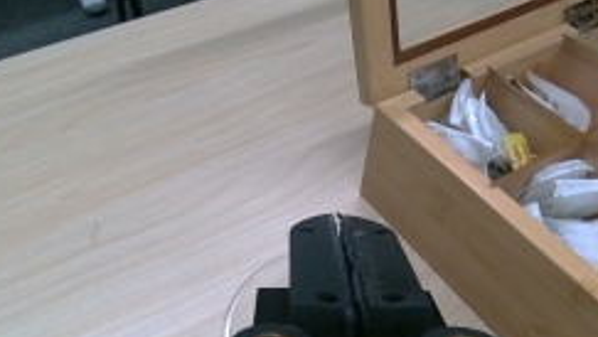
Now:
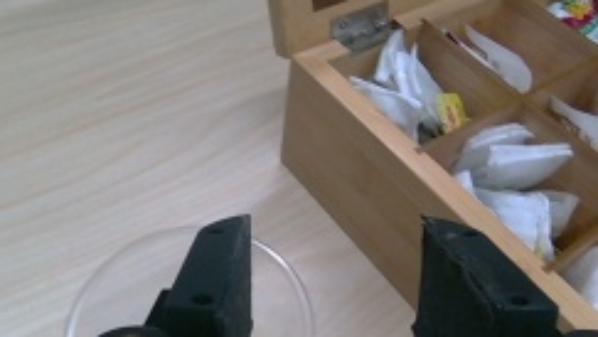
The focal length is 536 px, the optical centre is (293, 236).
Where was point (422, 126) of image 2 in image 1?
[492, 163]
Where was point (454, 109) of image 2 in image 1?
[520, 147]
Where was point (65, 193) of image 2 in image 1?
[175, 223]
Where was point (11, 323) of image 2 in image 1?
[139, 334]
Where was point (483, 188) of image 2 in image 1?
[550, 217]
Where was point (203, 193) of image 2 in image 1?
[293, 223]
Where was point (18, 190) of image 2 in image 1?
[136, 222]
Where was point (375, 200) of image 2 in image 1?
[451, 228]
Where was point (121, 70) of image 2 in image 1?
[215, 115]
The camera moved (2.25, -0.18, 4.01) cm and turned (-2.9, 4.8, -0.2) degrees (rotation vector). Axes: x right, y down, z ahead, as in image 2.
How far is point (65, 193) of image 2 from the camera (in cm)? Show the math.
Match in image 1: (175, 223)
Lens distortion: small
Corrected for the turn = (175, 223) rotated by (2.9, -4.8, 0.2) degrees = (127, 195)
Parallax in x = 127 - 65 = 62 px
Pixels from centre = 127 - 293 = -166 px
Depth = (focal length · move right - pixels from centre · move ahead) / parallax = (536 · 2.25 - (-166) · 4.01) / 62 = (1206 - (-665.66)) / 62 = 1871.66 / 62 = 30.2 cm
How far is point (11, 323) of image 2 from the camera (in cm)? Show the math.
Match in image 1: (139, 334)
Lens distortion: small
Corrected for the turn = (139, 334) rotated by (2.9, -4.8, 0.2) degrees = (90, 308)
Parallax in x = 90 - 11 = 79 px
Pixels from centre = 90 - 293 = -203 px
Depth = (focal length · move right - pixels from centre · move ahead) / parallax = (536 · 2.25 - (-203) · 4.01) / 79 = (1206 - (-814.03)) / 79 = 2020.03 / 79 = 25.6 cm
